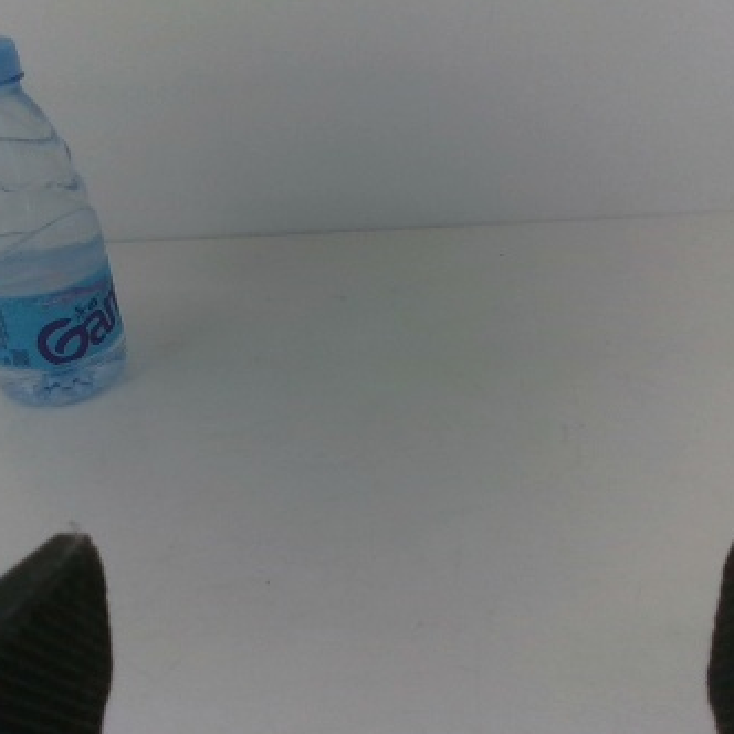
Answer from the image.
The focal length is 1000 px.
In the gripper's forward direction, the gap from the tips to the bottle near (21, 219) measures 33.0 centimeters.
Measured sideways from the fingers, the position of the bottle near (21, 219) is 15.6 centimeters to the left.
